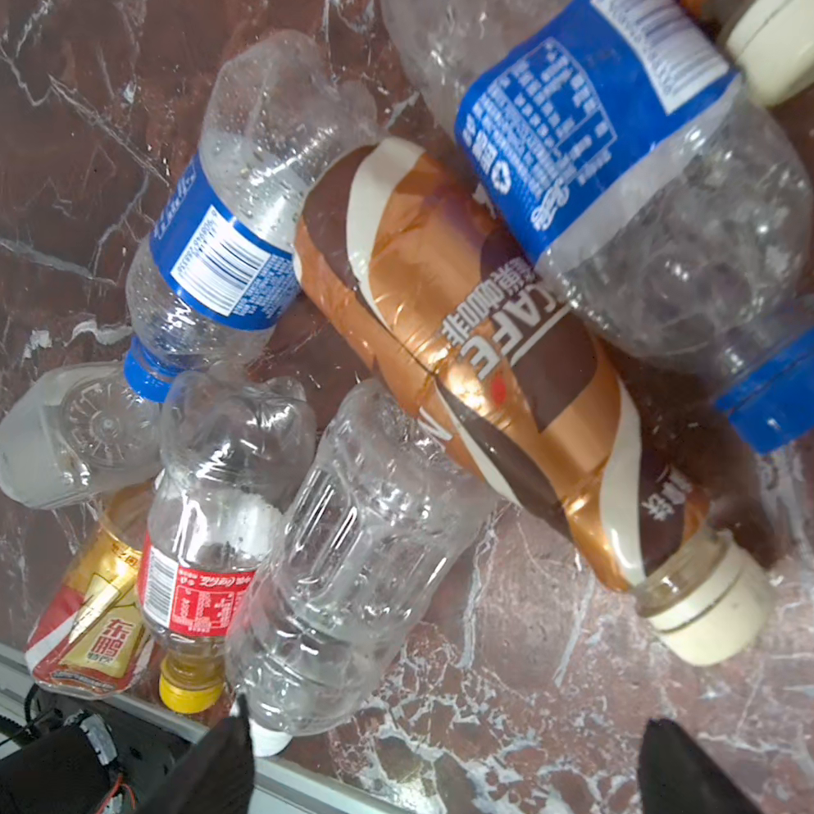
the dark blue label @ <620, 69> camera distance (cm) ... 13
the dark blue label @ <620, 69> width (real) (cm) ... 4
